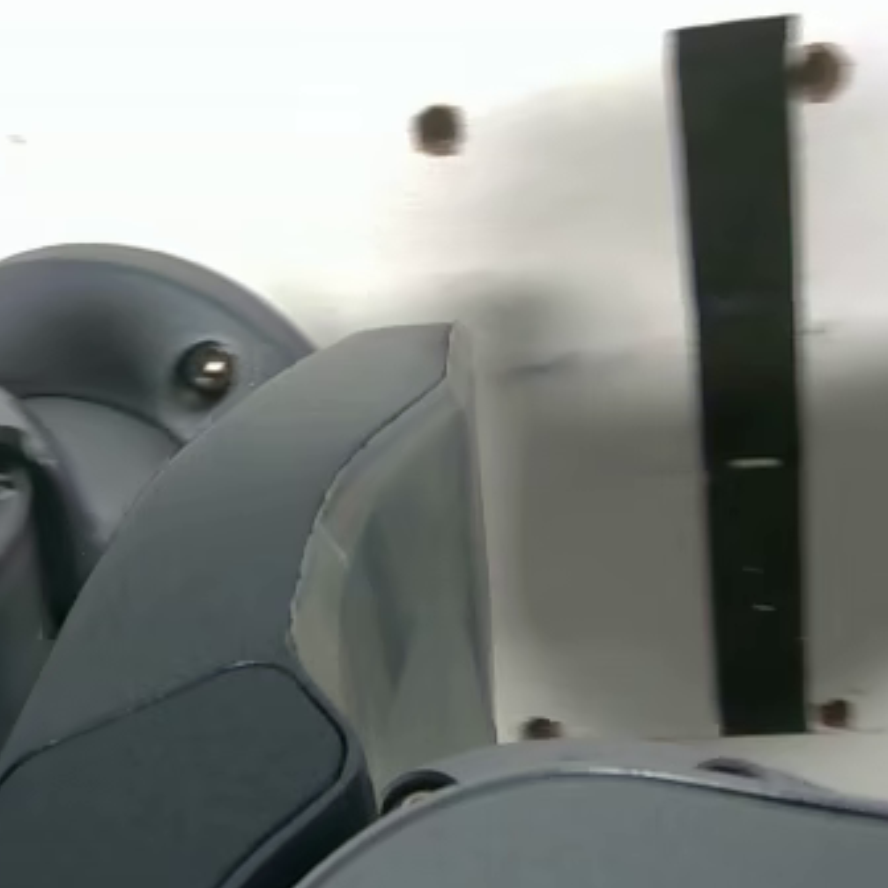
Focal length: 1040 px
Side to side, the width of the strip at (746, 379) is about 1.9cm.
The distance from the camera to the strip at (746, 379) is 19.4cm.
